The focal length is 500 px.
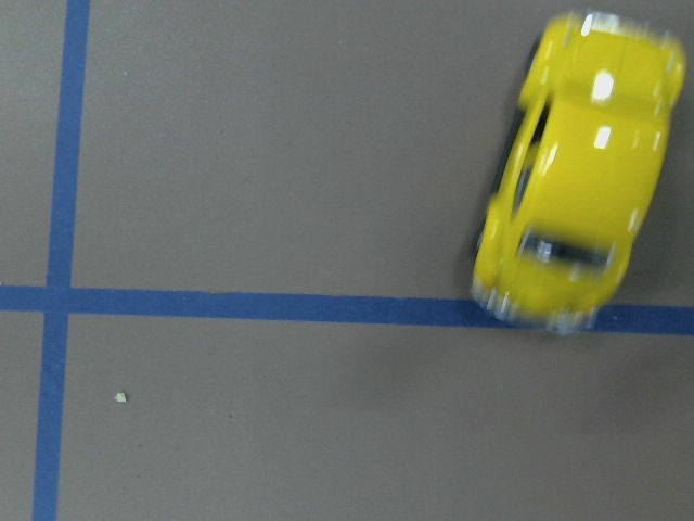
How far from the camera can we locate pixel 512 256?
160 mm

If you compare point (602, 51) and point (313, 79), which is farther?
point (313, 79)

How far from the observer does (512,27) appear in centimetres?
19.1

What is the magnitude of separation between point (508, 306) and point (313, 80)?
0.11 meters

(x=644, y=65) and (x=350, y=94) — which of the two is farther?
(x=350, y=94)

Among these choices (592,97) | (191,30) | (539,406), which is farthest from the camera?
(191,30)

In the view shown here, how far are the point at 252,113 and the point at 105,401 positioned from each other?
0.411ft

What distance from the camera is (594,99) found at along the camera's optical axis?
0.16 m

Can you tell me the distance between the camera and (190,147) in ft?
0.65

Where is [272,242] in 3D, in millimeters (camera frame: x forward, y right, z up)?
(194, -29, 8)

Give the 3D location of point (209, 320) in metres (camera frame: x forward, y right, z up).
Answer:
(0.193, -0.053, -0.022)

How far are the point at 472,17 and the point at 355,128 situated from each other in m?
0.06

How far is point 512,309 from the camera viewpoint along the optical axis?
166mm

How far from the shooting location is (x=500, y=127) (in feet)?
0.62

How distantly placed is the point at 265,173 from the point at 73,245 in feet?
0.27

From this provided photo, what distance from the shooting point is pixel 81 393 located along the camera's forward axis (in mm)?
195

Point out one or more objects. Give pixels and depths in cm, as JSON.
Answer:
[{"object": "car", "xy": [575, 174], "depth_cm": 15.3}]

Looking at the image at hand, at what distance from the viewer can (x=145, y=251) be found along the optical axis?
0.648 feet
